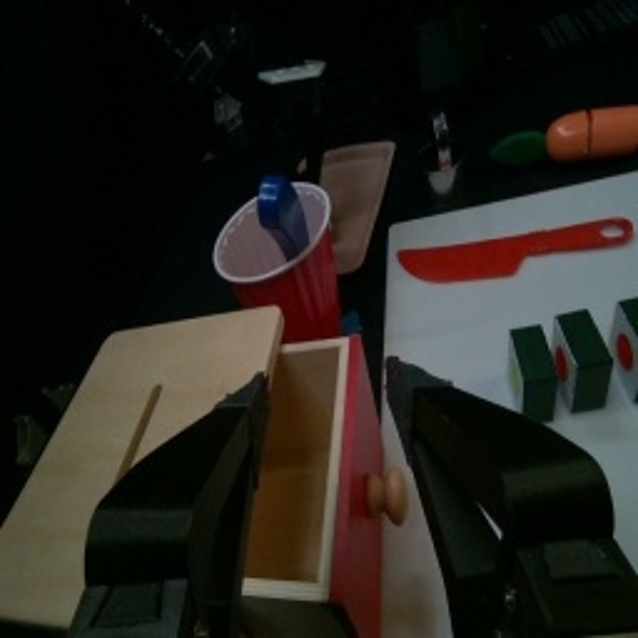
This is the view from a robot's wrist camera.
How far does the camera sit from point (x=160, y=275) in cm?
About 49.7 cm.
How far is point (x=160, y=275) located from point (x=382, y=489) in cm?
Straight line: 40.2 cm.
Does the camera see point (x=195, y=594) from a shorter distance than point (x=444, y=195)? (Y/N)
Y
